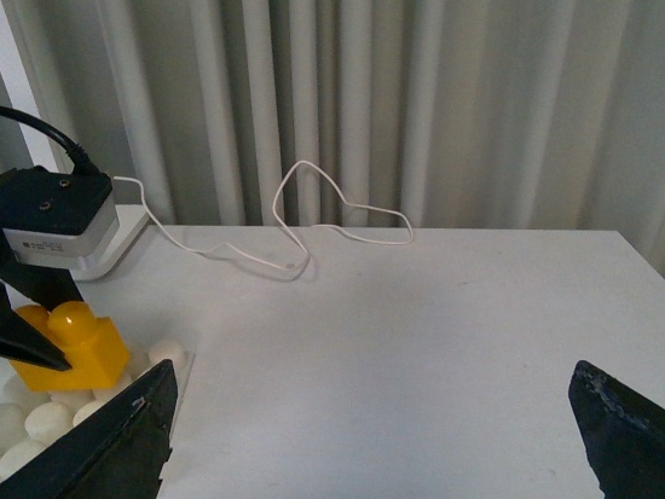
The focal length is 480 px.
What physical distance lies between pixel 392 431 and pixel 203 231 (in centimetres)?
35.1

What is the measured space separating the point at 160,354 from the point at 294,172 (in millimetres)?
289

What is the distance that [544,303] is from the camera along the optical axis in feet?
1.49

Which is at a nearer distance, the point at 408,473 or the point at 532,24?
the point at 408,473

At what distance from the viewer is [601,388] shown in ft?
0.29

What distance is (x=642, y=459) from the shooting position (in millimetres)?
79

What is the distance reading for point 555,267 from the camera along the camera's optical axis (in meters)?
0.51

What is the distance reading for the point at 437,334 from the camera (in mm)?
416

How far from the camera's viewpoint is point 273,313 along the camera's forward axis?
442 millimetres

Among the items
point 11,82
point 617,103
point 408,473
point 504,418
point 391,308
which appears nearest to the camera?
point 408,473

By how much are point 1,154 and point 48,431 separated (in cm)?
47.7

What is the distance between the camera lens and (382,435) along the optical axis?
1.065 feet

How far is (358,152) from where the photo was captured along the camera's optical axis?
0.56 metres

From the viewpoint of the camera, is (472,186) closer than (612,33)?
No

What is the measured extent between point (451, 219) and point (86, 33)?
1.608 ft

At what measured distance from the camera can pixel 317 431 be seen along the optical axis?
1.075ft

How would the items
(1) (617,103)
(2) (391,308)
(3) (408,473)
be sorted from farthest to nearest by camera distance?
(1) (617,103)
(2) (391,308)
(3) (408,473)

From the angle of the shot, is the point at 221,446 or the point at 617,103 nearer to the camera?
the point at 221,446

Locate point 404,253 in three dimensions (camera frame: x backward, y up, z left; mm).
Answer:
(-539, -4, -80)

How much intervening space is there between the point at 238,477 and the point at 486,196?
47.4 cm

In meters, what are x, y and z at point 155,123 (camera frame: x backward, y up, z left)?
(-0.574, 0.150, 0.211)

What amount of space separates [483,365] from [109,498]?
35.2 centimetres

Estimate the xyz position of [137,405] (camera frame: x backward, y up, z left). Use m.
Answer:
(-0.081, -0.027, 0.033)
